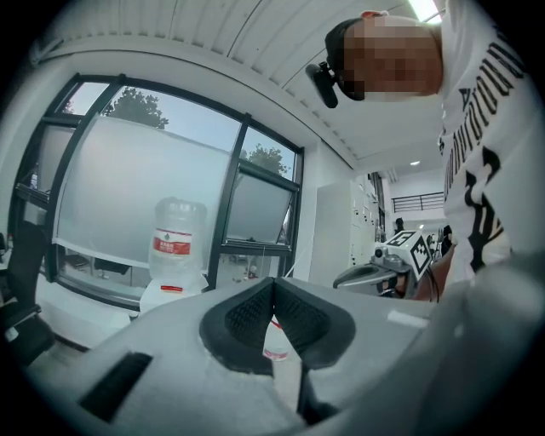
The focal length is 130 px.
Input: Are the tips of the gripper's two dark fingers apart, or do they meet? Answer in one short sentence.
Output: The tips of the two fingers meet.
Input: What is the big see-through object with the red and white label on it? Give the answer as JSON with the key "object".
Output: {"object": "large water bottle"}
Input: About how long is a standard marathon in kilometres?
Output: About 42.2 kilometres
Input: depth check: point <270, 152> vs the red label at <174, 246>, which is farther
Output: point <270, 152>
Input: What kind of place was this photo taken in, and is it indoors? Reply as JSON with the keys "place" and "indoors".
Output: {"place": "a room with white walls and large dark-framed windows", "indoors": true}
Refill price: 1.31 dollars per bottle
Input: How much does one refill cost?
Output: 1.31 dollars
